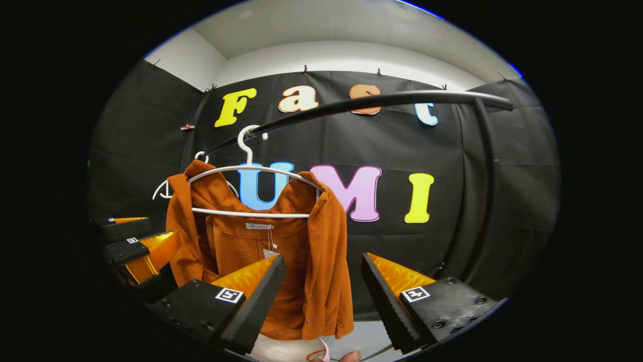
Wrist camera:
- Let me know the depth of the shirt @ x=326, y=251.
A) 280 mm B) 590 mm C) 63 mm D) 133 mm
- A) 280 mm
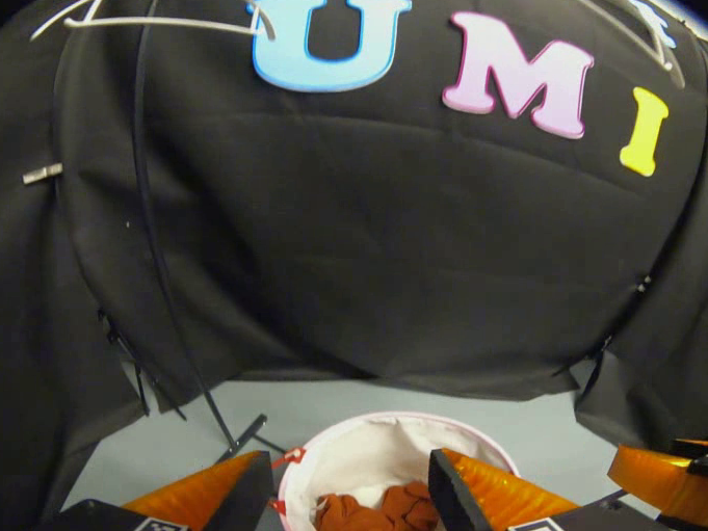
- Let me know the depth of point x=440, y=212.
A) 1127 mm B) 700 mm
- B) 700 mm
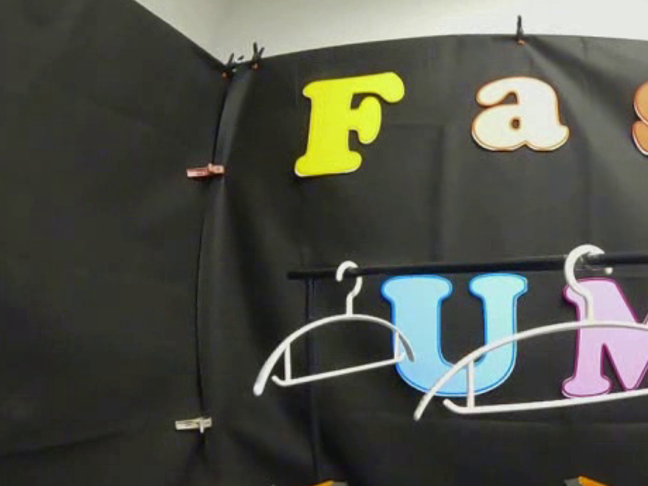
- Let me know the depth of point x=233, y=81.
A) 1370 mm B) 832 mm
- A) 1370 mm
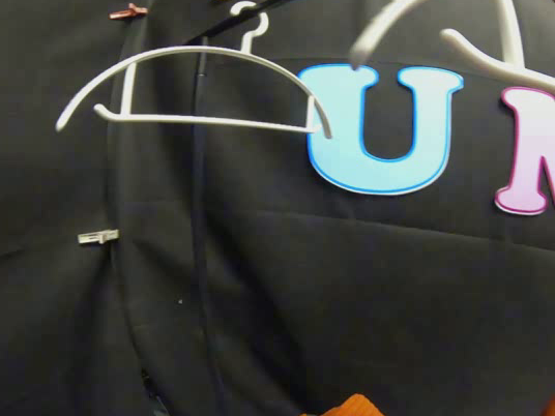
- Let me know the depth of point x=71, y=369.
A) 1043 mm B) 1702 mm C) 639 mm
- C) 639 mm
